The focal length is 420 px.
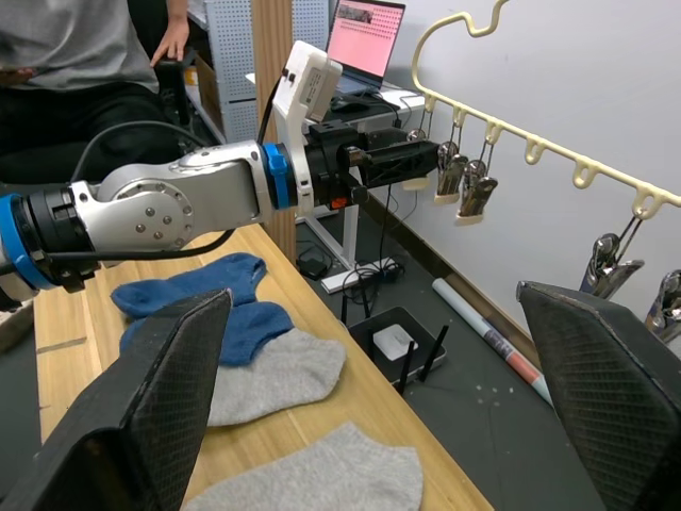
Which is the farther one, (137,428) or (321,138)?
(321,138)

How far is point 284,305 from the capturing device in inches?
19.66

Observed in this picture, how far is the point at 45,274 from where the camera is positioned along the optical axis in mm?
251

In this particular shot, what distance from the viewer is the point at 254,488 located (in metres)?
0.325

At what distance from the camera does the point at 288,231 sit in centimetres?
65.6

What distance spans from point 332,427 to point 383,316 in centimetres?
91.5

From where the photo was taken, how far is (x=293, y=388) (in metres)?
0.396

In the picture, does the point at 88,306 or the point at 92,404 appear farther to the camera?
the point at 88,306

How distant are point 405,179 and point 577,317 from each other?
265 millimetres

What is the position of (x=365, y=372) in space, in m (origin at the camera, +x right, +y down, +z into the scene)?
(0.027, 0.121, 0.421)

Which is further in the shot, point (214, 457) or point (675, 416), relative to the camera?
point (214, 457)

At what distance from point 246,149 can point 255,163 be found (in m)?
0.013

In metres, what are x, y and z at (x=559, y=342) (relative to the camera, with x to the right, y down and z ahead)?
(0.046, 0.019, 0.086)

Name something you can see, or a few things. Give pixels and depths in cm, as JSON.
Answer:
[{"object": "laptop", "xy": [363, 27], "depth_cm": 137.5}, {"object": "seated person", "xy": [73, 48], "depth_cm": 105.9}]

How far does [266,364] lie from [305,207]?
0.190m

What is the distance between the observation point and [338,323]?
47.3cm

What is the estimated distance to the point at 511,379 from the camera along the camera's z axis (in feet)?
3.872

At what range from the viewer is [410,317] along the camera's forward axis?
126.8 centimetres
